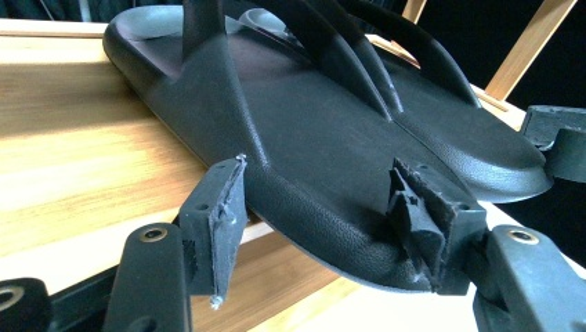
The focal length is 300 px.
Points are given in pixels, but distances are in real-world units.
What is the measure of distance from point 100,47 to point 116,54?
0.155 feet

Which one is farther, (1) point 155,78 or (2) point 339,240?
(1) point 155,78

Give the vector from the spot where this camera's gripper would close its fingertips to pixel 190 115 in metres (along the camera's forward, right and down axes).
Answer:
(0.015, -0.054, -0.029)

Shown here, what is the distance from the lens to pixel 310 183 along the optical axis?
10.3cm

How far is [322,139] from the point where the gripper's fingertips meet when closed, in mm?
35

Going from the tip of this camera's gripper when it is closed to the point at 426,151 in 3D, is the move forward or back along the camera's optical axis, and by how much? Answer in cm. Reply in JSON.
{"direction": "forward", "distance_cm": 4.9}

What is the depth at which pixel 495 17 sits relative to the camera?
87.9 centimetres

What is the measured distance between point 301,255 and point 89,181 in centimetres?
25.2

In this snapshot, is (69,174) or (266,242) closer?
(69,174)

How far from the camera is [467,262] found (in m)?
0.07

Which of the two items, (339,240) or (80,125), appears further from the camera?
(80,125)

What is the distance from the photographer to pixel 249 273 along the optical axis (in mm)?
304

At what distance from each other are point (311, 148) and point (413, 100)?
0.11 meters

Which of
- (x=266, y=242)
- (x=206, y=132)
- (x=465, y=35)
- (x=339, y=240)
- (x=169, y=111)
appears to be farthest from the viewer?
(x=465, y=35)

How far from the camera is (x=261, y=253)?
0.32 meters

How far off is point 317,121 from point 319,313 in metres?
0.21

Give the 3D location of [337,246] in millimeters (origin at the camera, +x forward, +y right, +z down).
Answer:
(89, 13, 24)

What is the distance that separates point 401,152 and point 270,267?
0.699 ft

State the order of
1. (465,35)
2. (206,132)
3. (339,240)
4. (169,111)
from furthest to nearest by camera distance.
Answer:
(465,35)
(169,111)
(206,132)
(339,240)

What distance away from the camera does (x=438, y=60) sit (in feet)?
0.77

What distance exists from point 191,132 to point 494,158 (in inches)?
6.15

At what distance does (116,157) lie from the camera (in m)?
0.13

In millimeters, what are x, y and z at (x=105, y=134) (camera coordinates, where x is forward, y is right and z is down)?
(144, -91, -15)

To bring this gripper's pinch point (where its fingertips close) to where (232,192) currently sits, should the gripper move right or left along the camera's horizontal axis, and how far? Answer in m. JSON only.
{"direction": "left", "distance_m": 0.026}

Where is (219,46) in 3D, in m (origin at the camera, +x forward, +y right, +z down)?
(0.128, -0.032, -0.051)

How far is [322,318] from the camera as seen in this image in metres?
0.29

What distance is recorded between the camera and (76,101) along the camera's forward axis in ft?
0.52
